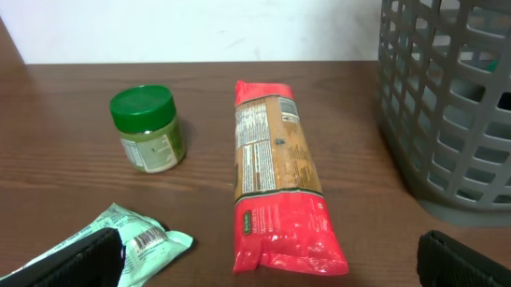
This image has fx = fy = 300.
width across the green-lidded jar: 2.4 in.
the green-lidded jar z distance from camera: 12.5 in.
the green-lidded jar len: 3.9 in.
